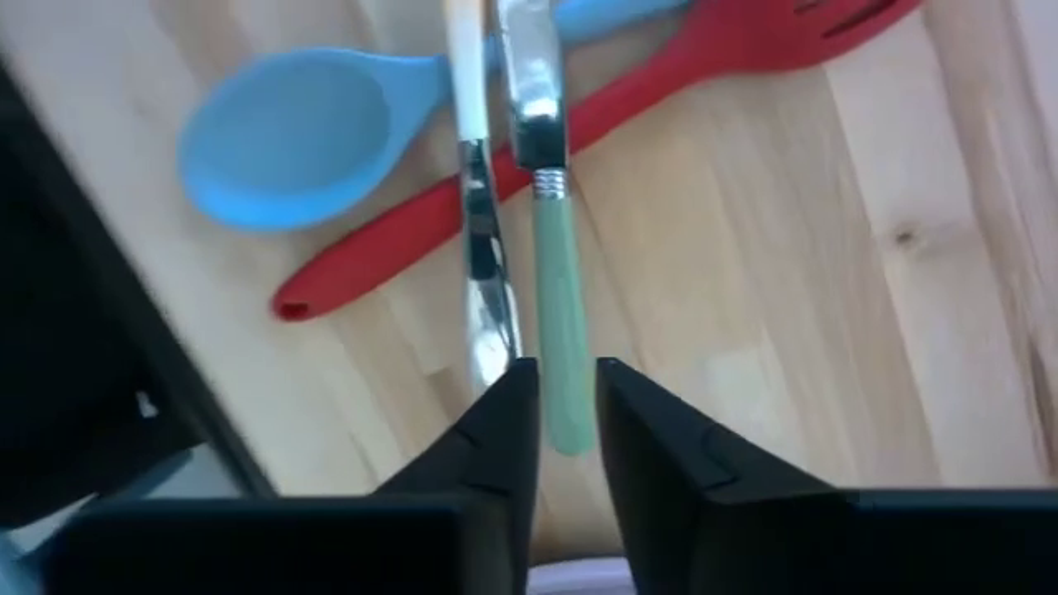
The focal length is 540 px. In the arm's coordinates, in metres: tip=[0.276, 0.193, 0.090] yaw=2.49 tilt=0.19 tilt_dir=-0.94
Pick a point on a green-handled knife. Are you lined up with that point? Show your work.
Green-handled knife: at (546, 250)
Spot straight below the gripper: (601, 266)
Error right in the picture ≈ -0.017 m
Error up in the picture ≈ 0.009 m
Picture right, in the arm's axes = (cos(yaw), sin(yaw)) = (cos(2.49), sin(2.49)) = (-0.795, 0.606)
Picture up, in the arm's axes = (-sin(yaw), cos(yaw)) = (-0.606, -0.795)
Move = error right × picture right + error up × picture up = -0.017 × (-0.795, 0.606) + 0.009 × (-0.606, -0.795) = (0.008, -0.017) m
Goal = tip + move = (0.276, 0.193) + (0.008, -0.017) = (0.284, 0.176) m
Length of the move = √(0.008² + (-0.017)²) = 0.019 m
Lined up (within 0.02 m)? 0.019 < 0.02, so yes
